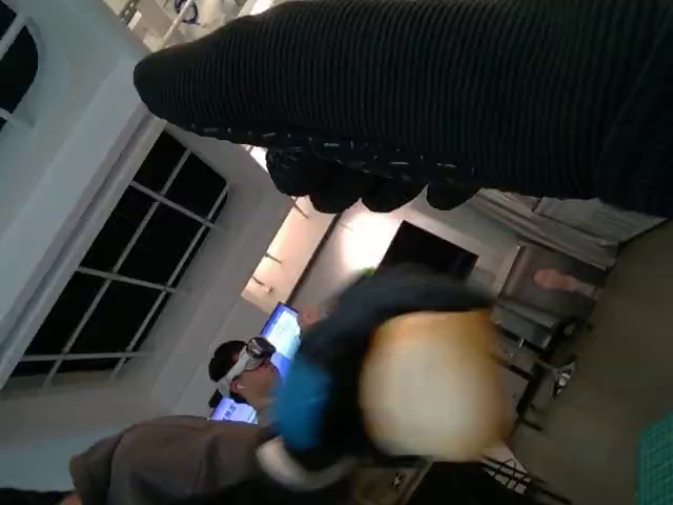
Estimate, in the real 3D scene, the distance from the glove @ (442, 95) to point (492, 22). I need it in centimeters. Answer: About 1 centimeter
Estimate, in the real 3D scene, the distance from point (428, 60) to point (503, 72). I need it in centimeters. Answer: About 1 centimeter
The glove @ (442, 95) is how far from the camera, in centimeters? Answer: About 6 centimeters
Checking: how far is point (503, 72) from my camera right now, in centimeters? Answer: About 6 centimeters
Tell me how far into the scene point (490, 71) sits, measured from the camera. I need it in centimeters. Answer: About 6 centimeters
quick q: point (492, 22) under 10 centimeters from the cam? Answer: Yes
